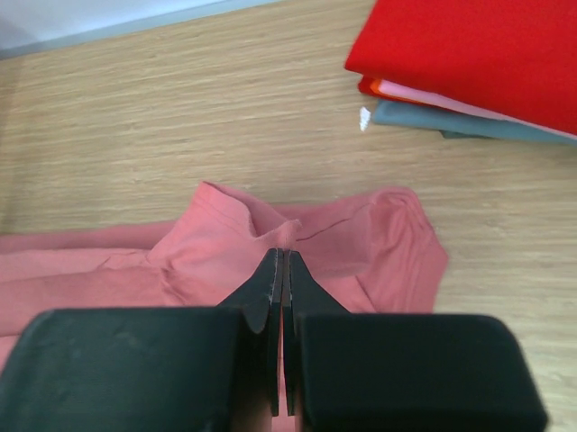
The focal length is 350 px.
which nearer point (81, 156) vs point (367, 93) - Point (367, 93)
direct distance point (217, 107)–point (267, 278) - 38.3 cm
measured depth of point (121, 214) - 44.3 cm
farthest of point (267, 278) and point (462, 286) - Point (462, 286)
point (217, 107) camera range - 44.6 cm
